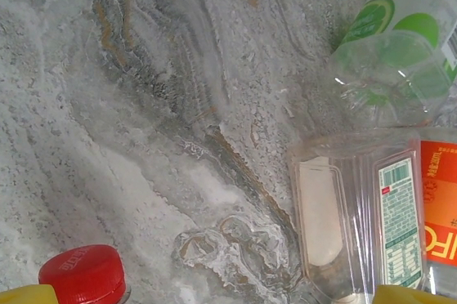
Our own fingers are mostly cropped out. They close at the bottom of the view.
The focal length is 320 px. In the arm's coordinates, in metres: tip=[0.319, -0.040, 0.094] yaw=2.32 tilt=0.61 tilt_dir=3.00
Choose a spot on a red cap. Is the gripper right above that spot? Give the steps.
Red cap: at (86, 276)
Where the gripper would land: (138, 240)
Offset right in the picture ~ -0.030 m
Offset up in the picture ~ 0.001 m
Picture right, in the arm's axes = (cos(yaw), sin(yaw)) = (cos(2.32), sin(2.32)) = (-0.681, 0.732)
Picture up, in the arm's axes = (-sin(yaw), cos(yaw)) = (-0.732, -0.681)
Move = offset right * picture right + offset up * picture up = -0.030 * (-0.681, 0.732) + 0.001 * (-0.732, -0.681) = (0.020, -0.023) m
Goal = tip + move = (0.319, -0.040) + (0.020, -0.023) = (0.339, -0.063) m
Distance to move = sqrt(0.020**2 + (-0.023)**2) = 0.030 m
Lined up (within 0.02 m)? 0.030 >= 0.02, so no
